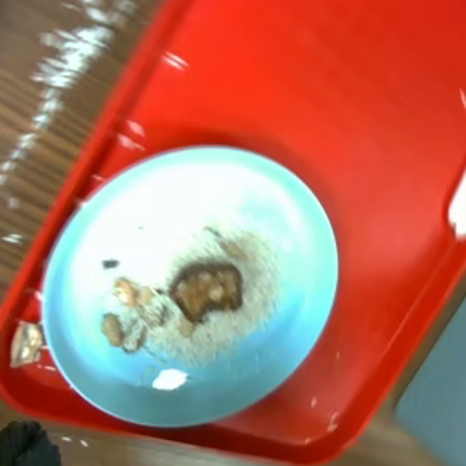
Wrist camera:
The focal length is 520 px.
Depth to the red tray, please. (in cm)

31.7 cm

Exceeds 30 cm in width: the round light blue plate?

nope

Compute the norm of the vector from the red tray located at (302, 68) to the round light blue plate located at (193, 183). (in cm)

9.7 cm

